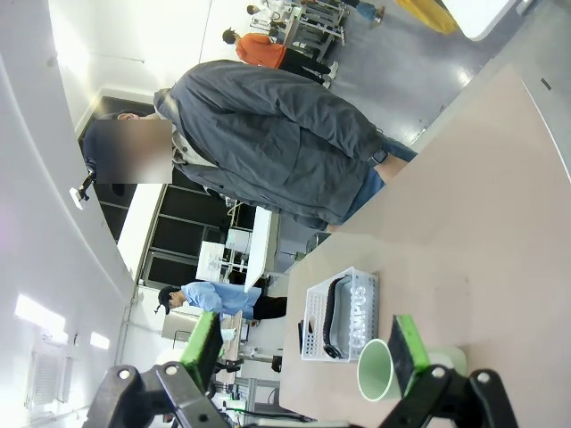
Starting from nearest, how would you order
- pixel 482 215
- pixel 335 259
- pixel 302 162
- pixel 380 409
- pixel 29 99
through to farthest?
1. pixel 482 215
2. pixel 380 409
3. pixel 302 162
4. pixel 335 259
5. pixel 29 99

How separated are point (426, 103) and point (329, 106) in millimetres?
1525

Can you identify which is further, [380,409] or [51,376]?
[51,376]

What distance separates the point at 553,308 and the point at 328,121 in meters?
0.640

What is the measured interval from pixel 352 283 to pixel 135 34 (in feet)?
15.318

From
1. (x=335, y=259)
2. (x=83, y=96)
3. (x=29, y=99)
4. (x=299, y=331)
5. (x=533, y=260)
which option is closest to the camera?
(x=533, y=260)

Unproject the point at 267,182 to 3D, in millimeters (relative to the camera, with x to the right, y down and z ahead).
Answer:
(-53, -107, 906)

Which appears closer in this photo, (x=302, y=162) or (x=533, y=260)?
(x=533, y=260)

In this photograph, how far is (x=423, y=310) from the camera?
0.543m

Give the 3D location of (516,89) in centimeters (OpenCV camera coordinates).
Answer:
(37.8, -21.5, 40.4)

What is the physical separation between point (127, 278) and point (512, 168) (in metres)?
5.882

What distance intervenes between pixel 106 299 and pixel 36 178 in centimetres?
280.2

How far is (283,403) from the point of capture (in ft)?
3.652

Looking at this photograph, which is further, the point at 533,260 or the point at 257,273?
the point at 257,273

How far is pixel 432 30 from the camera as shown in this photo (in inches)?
76.59

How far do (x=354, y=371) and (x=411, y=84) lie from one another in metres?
2.149

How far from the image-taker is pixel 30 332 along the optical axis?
200.1cm

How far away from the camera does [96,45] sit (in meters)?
3.687

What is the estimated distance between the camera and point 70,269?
282.5 cm

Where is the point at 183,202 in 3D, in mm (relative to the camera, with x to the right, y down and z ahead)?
(-1983, -338, 6041)

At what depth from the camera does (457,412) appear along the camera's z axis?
8.2cm

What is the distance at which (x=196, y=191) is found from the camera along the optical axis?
6.063 m

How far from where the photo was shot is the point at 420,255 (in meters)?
0.591
